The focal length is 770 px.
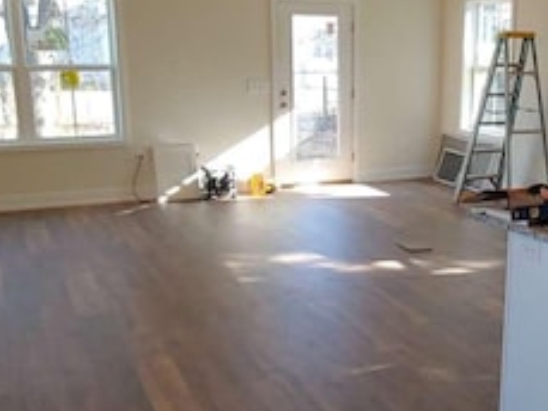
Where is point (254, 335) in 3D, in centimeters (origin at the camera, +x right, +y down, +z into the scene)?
(-9, 66, 389)

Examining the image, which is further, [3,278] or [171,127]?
[171,127]

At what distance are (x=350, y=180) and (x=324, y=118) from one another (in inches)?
28.7

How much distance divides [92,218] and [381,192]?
9.07ft

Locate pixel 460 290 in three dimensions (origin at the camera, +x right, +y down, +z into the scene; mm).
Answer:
(1131, 512, 4519)

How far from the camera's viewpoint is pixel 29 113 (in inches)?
279

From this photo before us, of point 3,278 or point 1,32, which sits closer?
point 3,278

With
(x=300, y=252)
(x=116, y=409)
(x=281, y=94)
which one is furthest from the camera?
(x=281, y=94)

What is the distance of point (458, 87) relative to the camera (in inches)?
317

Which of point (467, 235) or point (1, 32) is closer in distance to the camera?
point (467, 235)

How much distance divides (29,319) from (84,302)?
34cm

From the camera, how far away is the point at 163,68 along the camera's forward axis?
734cm

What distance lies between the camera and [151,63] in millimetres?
7300

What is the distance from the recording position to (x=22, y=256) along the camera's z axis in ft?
18.3

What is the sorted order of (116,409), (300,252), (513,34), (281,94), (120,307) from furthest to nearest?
1. (281,94)
2. (513,34)
3. (300,252)
4. (120,307)
5. (116,409)

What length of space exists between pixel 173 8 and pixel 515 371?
5.46m

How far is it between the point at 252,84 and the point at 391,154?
1749mm

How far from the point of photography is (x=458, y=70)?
316 inches

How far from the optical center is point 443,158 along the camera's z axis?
8.12 m

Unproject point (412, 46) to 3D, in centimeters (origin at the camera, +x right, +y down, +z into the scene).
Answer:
(150, -170, 819)

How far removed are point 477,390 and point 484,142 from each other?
190 inches

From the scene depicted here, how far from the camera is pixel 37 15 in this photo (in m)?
6.97

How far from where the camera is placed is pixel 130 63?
723 centimetres
